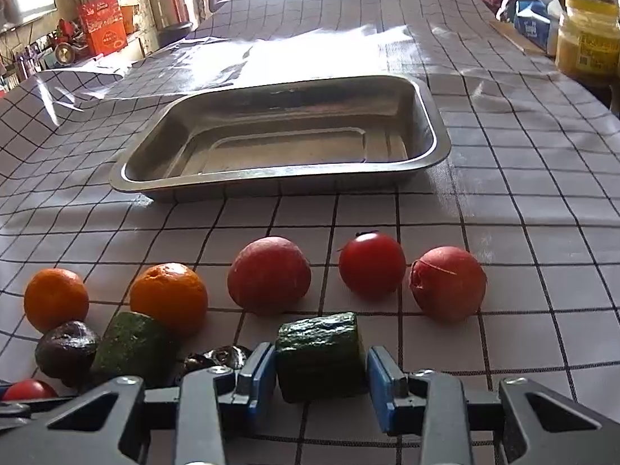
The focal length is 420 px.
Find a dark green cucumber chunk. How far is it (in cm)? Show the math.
Location: (319, 350)
Edge pixels: (312, 317), (325, 398)
Size in the image = √((325 − 312)² + (398 − 317)²) = 82 px
Physical size ≈ 3.3 cm
Depth = focal length × physical size ÷ size in the image = 420 × 3.3 ÷ 82 = 16.9 cm
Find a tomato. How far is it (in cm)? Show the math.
Location: (372, 259)
Edge pixels: (345, 283), (401, 246)
Size in the image = √((401 − 345)² + (283 − 246)²) = 67 px
Physical size ≈ 3.3 cm
Depth = focal length × physical size ÷ size in the image = 420 × 3.3 ÷ 67 = 20.7 cm
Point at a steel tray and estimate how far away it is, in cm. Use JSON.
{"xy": [363, 132], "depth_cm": 35.5}
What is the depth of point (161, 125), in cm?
35.5
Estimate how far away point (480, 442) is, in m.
0.138
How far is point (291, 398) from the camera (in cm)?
16.1
